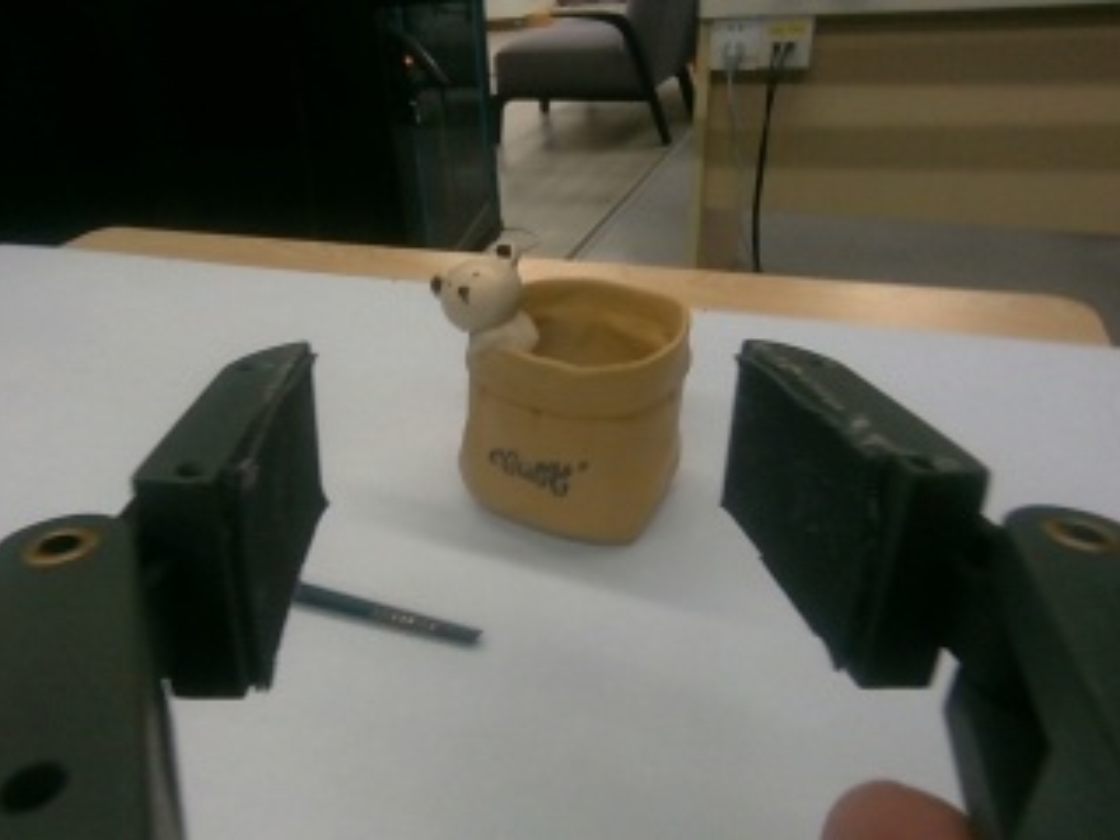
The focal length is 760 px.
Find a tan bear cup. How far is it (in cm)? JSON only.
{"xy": [568, 463], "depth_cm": 26.1}
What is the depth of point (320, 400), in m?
0.390
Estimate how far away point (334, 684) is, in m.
0.242
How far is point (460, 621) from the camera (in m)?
0.258
